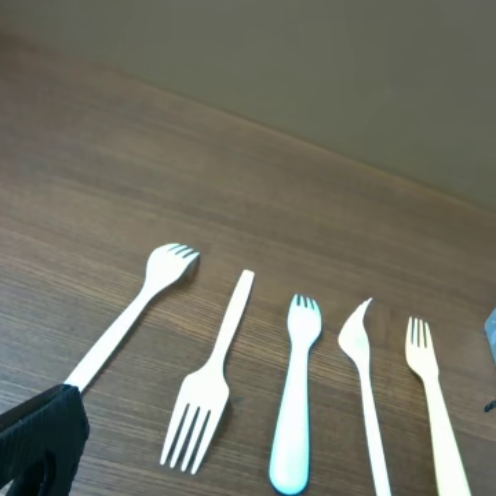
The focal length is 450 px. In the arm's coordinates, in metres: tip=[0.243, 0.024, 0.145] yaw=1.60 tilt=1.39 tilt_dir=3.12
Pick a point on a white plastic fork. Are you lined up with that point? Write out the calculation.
White plastic fork: at (419, 345)
Spot straight below the gripper: below the image
Error right in the image ≈ 0.150 m
Error up in the image ≈ 0.185 m
Image right, in the arm's axes = (cos(yaw), sin(yaw)) = (cos(1.60), sin(1.60)) = (-0.029, 1.000)
Image up, in the arm's axes = (-sin(yaw), cos(yaw)) = (-1.000, -0.029)
Move = error right × image right + error up × image up = 0.150 × (-0.029, 1.000) + 0.185 × (-1.000, -0.029) = (-0.189, 0.145) m
New position = tip + move = (0.243, 0.024) + (-0.189, 0.145) = (0.054, 0.169) m
Length of the move = √((-0.189)² + 0.145²) = 0.238 m
Lined up (within 0.02 m)? 0.238 ≥ 0.02, so no
